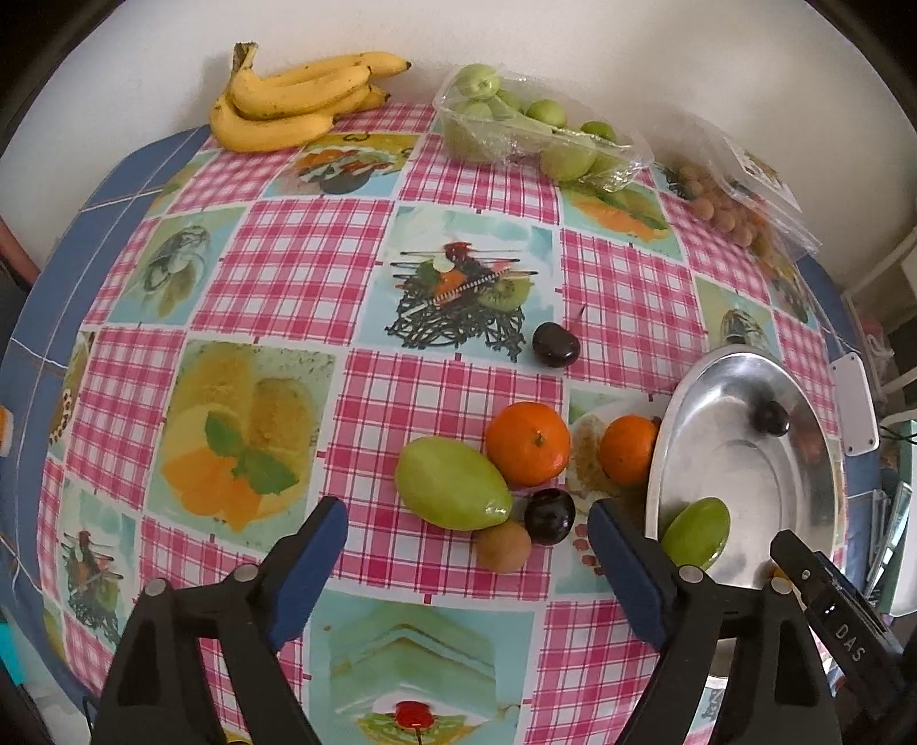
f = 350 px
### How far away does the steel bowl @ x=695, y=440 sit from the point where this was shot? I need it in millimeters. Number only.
197

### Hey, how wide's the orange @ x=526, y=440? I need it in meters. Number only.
0.038

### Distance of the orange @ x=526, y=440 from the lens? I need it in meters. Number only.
0.154

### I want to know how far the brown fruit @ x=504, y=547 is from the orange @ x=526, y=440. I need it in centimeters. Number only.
4.9

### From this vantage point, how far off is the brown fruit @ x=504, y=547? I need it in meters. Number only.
0.149

